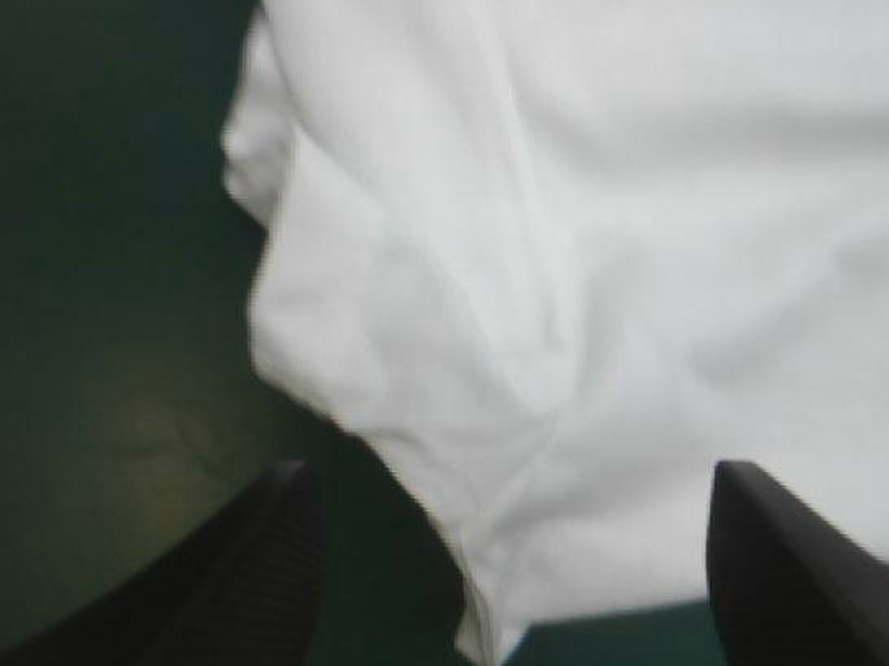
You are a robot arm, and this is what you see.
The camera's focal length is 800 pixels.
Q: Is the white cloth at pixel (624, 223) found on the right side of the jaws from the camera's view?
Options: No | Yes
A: Yes
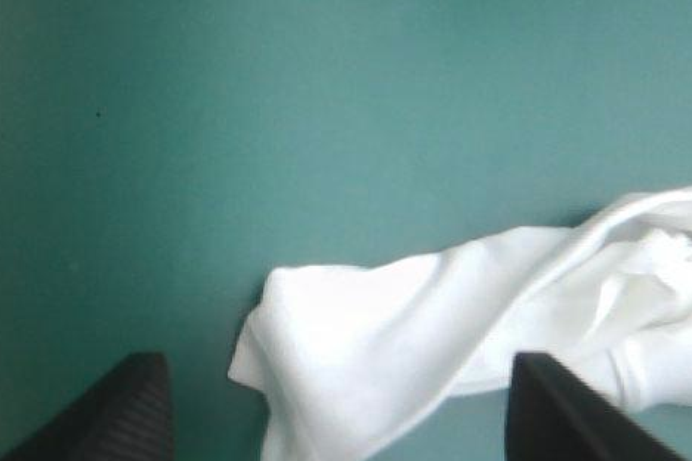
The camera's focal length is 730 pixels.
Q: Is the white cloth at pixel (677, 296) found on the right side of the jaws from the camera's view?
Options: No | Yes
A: Yes
